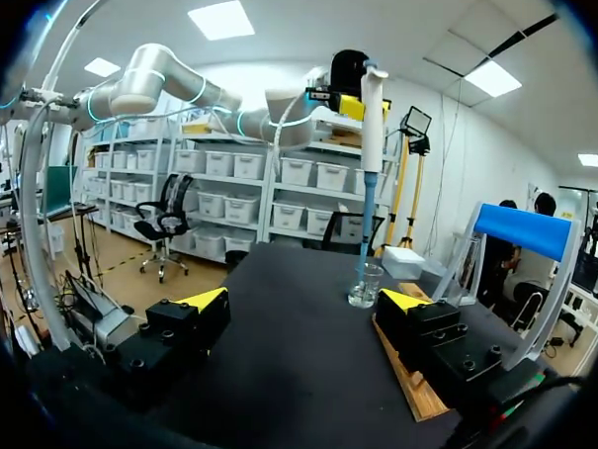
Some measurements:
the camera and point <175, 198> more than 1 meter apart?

Yes.

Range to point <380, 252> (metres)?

1.81 meters.

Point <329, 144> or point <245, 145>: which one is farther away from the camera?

Point <245, 145>.

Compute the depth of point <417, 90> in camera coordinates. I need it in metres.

2.00 meters.

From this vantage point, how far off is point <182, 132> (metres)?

1.94 meters.

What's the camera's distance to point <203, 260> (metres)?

2.20 meters.

